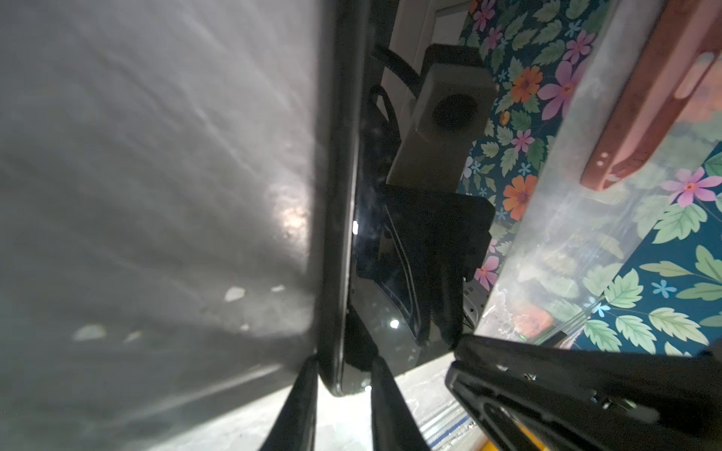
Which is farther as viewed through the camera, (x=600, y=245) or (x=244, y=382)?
(x=600, y=245)

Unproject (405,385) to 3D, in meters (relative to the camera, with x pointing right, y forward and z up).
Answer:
(0.037, 0.158, -0.093)

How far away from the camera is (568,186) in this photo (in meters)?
0.145

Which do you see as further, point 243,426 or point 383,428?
point 243,426

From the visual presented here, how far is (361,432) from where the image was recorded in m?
0.158

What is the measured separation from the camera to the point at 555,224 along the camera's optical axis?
163mm

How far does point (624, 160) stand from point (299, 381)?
0.242m

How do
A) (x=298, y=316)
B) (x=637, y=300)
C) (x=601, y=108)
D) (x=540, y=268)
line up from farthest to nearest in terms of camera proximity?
(x=637, y=300), (x=540, y=268), (x=601, y=108), (x=298, y=316)

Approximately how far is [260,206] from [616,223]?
36.3 centimetres

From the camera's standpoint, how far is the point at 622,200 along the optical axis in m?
0.227

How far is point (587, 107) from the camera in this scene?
0.112 metres

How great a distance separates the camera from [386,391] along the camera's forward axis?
0.073 m

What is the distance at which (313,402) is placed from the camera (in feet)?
0.254

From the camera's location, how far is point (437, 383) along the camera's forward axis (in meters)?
0.193

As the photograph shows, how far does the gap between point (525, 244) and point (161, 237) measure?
0.586 feet

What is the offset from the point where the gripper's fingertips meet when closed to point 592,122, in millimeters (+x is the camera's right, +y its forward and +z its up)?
(121, 28, 99)

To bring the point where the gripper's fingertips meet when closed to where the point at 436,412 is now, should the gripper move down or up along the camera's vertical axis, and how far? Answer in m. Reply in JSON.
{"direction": "down", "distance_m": 0.109}

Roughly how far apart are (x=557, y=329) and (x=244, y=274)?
51.1cm

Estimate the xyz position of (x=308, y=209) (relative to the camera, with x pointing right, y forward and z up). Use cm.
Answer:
(-1.0, 6.2, 0.4)

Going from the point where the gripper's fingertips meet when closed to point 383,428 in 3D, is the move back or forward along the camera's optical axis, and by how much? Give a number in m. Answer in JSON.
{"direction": "back", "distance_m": 0.029}

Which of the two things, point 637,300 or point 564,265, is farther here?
point 637,300

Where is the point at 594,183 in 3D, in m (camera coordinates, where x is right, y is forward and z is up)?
(0.144, 0.146, 0.024)

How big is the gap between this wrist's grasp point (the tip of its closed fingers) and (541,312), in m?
0.281

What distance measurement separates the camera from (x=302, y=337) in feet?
0.278

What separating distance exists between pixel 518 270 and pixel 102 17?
0.207 metres

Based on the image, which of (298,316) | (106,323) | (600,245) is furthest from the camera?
(600,245)

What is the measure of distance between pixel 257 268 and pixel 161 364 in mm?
32
